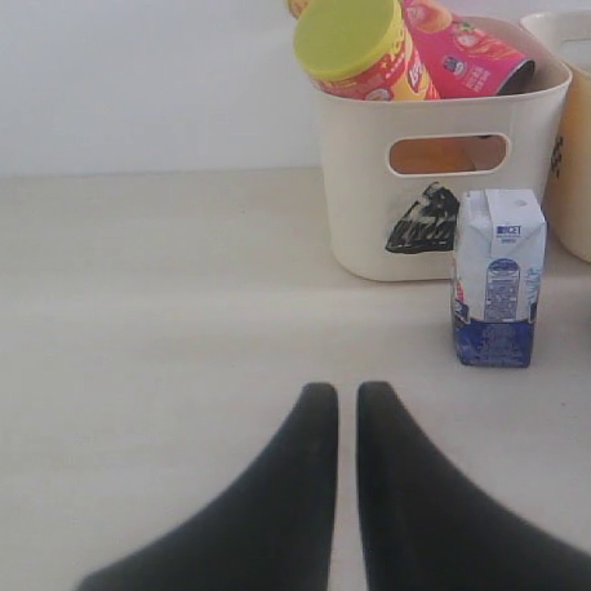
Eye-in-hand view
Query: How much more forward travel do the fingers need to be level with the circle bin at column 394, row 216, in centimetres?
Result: 33.3 cm.
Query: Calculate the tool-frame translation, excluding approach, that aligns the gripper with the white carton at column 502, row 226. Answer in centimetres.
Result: 8.1 cm right; 2.1 cm down.
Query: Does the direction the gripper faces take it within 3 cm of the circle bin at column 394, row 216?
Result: No.
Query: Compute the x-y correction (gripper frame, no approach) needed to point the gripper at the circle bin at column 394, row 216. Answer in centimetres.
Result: 2.9 cm right; 4.2 cm down.
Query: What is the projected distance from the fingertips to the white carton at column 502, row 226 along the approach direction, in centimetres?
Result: 23.3 cm.
